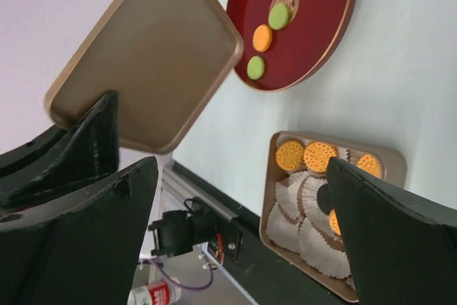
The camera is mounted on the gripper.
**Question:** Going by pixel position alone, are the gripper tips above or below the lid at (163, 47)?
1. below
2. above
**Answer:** 1

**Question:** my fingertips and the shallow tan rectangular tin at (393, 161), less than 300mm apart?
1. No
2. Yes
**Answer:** 2

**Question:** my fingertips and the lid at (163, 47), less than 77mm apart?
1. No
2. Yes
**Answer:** 1

